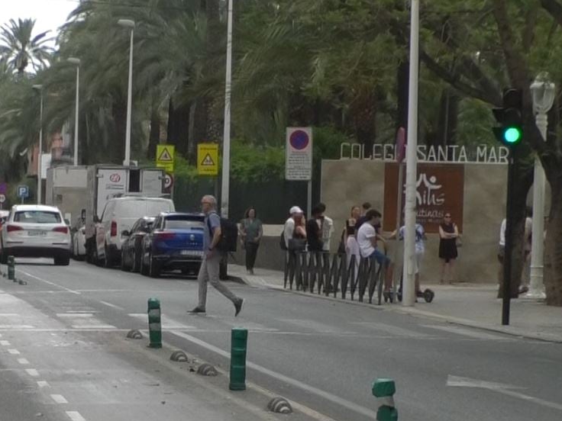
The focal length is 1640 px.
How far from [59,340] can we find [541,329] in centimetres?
790

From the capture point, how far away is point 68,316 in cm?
2369

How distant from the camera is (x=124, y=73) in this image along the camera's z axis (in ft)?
192

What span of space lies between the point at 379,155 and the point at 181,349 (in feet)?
90.2

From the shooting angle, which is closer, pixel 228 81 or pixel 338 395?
pixel 338 395

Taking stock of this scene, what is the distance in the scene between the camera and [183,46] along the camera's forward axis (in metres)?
51.9

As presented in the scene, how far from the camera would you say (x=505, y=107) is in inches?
974

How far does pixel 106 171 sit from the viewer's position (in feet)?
169

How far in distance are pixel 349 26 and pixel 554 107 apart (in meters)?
4.51

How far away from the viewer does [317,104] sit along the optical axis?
48742 mm

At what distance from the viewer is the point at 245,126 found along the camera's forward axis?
53.4 metres

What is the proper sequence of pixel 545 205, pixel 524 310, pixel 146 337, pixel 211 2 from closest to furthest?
pixel 146 337
pixel 524 310
pixel 545 205
pixel 211 2

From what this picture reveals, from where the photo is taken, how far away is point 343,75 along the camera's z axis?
34772 millimetres

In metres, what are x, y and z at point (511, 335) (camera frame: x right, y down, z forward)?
(3.19, 1.75, 23.07)

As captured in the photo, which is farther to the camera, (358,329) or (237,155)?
(237,155)

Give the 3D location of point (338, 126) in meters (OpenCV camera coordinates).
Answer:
(1.89, -2.78, 54.41)

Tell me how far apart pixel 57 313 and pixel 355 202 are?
18.5m

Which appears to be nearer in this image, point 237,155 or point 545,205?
point 545,205

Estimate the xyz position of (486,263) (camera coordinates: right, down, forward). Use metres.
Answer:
(5.04, 1.31, 40.78)

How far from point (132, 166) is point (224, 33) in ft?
22.0

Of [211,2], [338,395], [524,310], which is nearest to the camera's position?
[338,395]

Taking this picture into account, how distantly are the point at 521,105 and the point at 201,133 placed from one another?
104 feet

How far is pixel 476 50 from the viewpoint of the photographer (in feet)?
111
